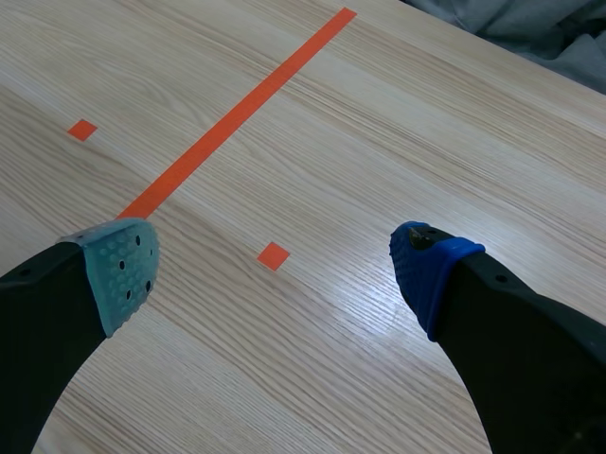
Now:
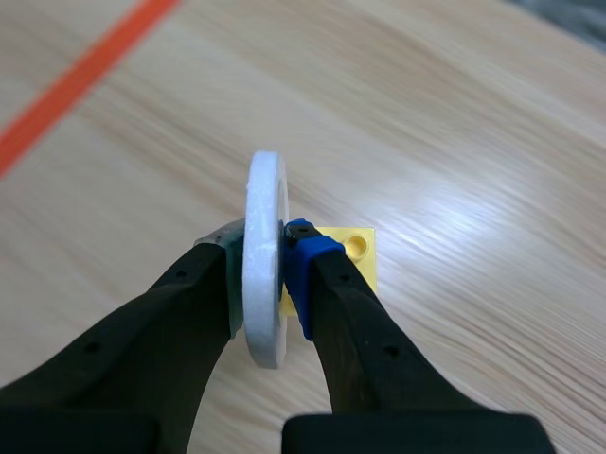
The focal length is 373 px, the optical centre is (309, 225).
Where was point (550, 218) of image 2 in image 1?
[528, 148]
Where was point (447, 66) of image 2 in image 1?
[462, 77]
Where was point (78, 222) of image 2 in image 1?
[279, 142]
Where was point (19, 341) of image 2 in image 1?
[259, 195]
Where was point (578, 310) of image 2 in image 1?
[550, 191]
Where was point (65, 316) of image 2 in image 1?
[281, 184]
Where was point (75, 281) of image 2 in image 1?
[283, 169]
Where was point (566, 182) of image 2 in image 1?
[534, 132]
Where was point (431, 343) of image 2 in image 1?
[475, 203]
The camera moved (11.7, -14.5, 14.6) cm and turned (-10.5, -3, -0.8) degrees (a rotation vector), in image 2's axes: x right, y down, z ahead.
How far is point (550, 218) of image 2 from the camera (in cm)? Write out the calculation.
Match in image 1: (528, 148)
Lens distortion: small
With the camera's turn undone = (528, 148) rotated by (10.5, 3, 0.8) degrees = (571, 73)
Shift in y = 73 - 218 = -145 px
Pixels from centre = 73 - 225 = -152 px
Depth = (focal length * move down - pixels from centre * move ahead) / shift = (373 * (-14.5) - (-152) * 14.6) / (-145) = (-5408.5 - (-2219.2)) / (-145) = -3189.3 / (-145) = 22.0 cm
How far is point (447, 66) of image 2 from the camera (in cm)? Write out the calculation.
Match in image 1: (462, 77)
Lens distortion: small
With the camera's turn undone = (462, 77) rotated by (10.5, 3, 0.8) degrees = (505, -12)
Shift in y = -12 - 66 = -78 px
Pixels from centre = -12 - 225 = -237 px
Depth = (focal length * move down - pixels from centre * move ahead) / shift = (373 * (-14.5) - (-237) * 14.6) / (-78) = (-5408.5 - (-3460.2)) / (-78) = -1948.3 / (-78) = 25.0 cm
